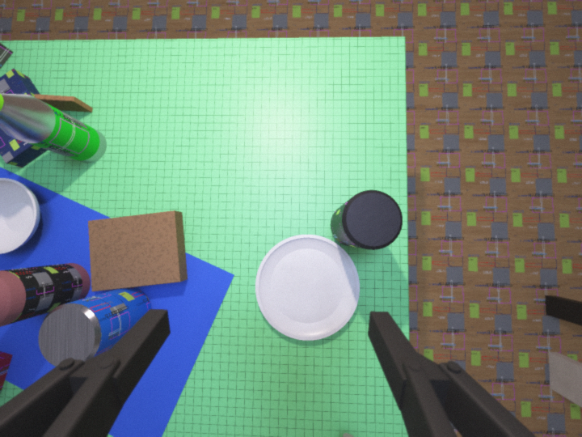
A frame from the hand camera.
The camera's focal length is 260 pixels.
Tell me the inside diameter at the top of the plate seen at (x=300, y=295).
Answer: 14.5 cm.
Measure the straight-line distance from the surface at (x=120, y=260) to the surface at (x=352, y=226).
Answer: 33.9 cm.
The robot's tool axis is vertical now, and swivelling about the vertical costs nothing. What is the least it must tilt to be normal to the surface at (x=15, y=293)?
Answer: 90°.
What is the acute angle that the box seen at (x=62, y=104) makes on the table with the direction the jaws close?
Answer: 4°.
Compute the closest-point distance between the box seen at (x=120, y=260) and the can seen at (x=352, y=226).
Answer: 22.8 cm.
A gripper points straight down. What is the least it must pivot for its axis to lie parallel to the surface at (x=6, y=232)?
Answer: 63°.
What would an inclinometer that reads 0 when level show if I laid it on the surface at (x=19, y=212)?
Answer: 0°.
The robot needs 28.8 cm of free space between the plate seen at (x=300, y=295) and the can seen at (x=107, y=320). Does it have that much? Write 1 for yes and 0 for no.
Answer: 0
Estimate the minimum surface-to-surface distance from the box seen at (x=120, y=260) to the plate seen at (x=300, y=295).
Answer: 10.7 cm.
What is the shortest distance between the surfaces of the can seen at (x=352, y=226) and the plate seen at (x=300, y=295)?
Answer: 0.5 cm.
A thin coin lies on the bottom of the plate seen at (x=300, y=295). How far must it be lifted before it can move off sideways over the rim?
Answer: 0.9 cm.
